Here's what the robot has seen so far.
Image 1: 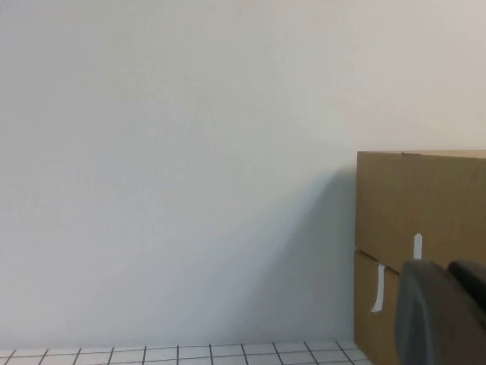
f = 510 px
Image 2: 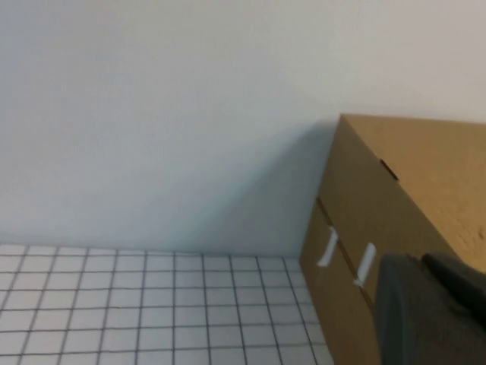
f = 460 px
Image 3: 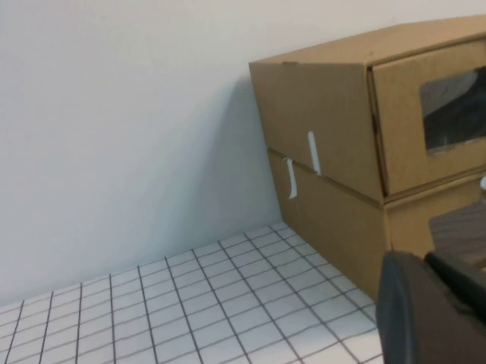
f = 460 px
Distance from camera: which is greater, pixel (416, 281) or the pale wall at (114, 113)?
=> The pale wall at (114, 113).
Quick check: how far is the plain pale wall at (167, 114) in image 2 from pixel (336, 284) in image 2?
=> 32 cm.
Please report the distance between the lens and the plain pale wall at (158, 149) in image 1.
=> 57 cm.
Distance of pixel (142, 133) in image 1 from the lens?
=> 57 cm.
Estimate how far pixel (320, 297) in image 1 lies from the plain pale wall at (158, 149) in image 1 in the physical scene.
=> 26 cm.
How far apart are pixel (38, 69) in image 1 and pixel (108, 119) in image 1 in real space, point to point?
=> 9 cm.
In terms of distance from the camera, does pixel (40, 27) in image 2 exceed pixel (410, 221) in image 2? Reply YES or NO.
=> YES.
